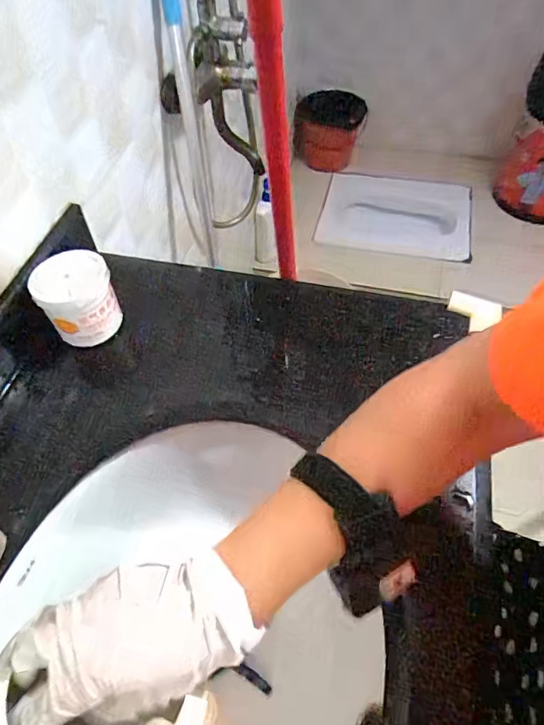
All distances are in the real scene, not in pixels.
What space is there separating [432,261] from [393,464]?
1.459 m

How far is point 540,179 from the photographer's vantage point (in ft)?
5.044

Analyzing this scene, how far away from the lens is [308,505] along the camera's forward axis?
0.964 ft

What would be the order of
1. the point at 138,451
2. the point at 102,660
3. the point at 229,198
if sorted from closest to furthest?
the point at 102,660, the point at 138,451, the point at 229,198

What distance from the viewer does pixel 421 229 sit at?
1858 millimetres

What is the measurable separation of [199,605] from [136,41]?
70.4 centimetres

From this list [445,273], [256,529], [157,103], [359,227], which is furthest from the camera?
[359,227]

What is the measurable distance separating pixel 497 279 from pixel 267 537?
1551mm

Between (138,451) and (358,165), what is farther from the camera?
(358,165)

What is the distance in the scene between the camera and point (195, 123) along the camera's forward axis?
0.815m

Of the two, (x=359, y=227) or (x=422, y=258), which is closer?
(x=422, y=258)

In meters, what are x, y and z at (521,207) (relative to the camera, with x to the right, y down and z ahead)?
(0.850, -0.529, 1.673)

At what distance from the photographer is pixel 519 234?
159.0cm

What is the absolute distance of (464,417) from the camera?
0.932ft

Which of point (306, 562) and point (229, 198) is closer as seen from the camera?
point (306, 562)

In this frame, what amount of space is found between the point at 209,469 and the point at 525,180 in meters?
1.510

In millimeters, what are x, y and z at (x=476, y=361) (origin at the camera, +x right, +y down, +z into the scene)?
(119, 0, 288)

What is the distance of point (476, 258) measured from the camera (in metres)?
1.573

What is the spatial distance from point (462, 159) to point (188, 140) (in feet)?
4.480

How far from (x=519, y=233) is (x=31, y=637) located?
1717 millimetres

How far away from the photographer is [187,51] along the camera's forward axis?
0.719 metres

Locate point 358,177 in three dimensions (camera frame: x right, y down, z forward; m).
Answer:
(0.332, -0.717, 1.870)

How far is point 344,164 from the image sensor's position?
1860mm
